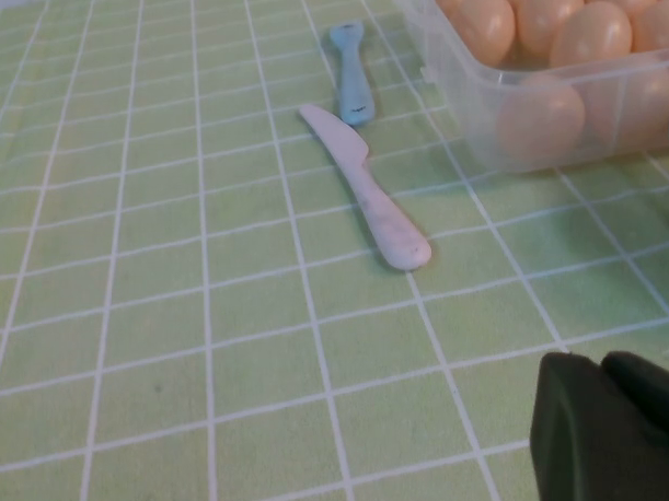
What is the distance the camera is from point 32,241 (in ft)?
1.270

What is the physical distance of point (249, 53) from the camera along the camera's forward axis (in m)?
0.541

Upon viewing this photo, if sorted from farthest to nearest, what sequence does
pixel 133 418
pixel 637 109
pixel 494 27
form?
pixel 494 27
pixel 637 109
pixel 133 418

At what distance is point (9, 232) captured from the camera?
0.397 meters

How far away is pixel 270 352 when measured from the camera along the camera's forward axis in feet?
0.966

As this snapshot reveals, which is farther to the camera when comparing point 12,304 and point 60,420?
point 12,304

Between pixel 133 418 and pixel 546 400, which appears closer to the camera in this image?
pixel 546 400

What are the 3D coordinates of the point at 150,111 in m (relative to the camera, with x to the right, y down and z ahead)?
(-0.133, -0.101, 0.489)

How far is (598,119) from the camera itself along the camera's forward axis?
32.9cm

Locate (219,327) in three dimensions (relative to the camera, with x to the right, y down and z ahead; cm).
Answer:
(-5.4, 3.6, 31.1)

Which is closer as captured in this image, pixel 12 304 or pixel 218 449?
pixel 218 449

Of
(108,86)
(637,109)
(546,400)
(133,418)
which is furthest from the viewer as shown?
(108,86)

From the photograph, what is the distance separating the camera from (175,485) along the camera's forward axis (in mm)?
252

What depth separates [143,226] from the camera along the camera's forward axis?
38.1 cm

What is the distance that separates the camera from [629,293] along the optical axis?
0.948 ft

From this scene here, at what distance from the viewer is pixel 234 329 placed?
30.9 centimetres

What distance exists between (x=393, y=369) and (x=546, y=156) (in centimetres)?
14.6

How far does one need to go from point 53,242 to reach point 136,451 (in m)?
0.166

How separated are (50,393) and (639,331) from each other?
253mm

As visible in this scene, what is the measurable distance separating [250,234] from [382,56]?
210mm

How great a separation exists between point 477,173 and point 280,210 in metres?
0.112

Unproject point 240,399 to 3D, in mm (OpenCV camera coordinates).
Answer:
(-39, 62, 278)

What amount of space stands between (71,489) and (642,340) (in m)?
0.232
